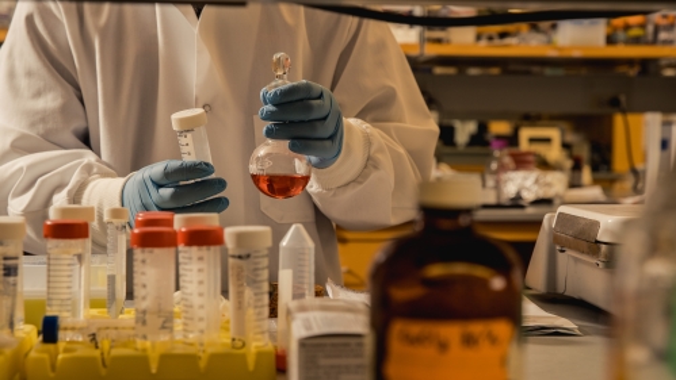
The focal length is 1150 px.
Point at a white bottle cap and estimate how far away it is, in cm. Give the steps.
Pixel: (453, 192)
Edges: (419, 198), (480, 190)
Apparent size = √((480 − 419)² + (198 − 190)²) = 62 px
True size ≈ 3.7 cm
Depth = focal length × true size / apparent size = 1150 × 3.7 / 62 = 68.6 cm
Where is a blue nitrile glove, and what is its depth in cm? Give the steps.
Pixel: (172, 192)
Edges: (122, 191), (225, 185)
Apparent size = √((225 − 122)² + (191 − 185)²) = 103 px
True size ≈ 10.4 cm
Depth = focal length × true size / apparent size = 1150 × 10.4 / 103 = 116.1 cm
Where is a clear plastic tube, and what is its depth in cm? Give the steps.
Pixel: (201, 294)
Edges: (199, 246), (202, 346)
Apparent size = √((202 − 199)² + (346 − 246)²) = 100 px
True size ≈ 7.5 cm
Depth = focal length × true size / apparent size = 1150 × 7.5 / 100 = 86.2 cm
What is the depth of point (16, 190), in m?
1.321
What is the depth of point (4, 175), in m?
1.329
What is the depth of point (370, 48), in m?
1.439
